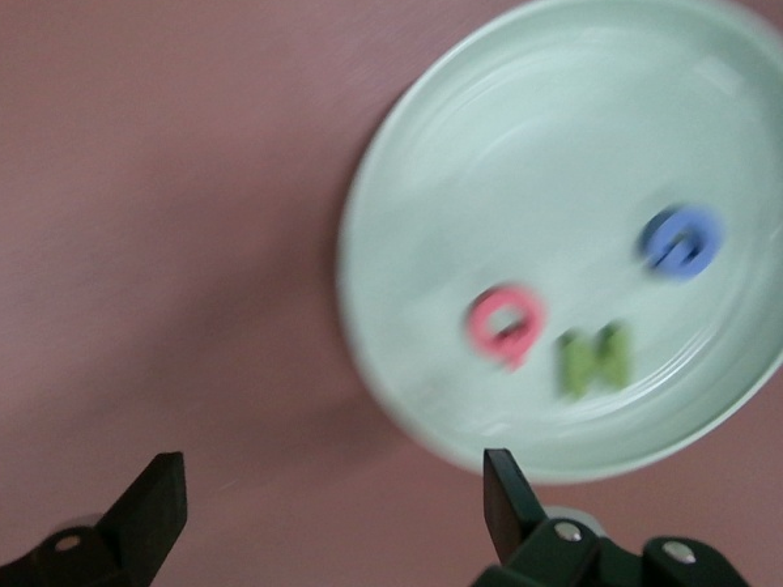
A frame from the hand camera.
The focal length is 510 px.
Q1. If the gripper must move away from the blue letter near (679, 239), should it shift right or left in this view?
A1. left

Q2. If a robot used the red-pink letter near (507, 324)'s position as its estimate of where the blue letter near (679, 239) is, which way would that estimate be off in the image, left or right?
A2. left

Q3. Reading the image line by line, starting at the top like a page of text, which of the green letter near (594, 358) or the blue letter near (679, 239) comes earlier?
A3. the blue letter

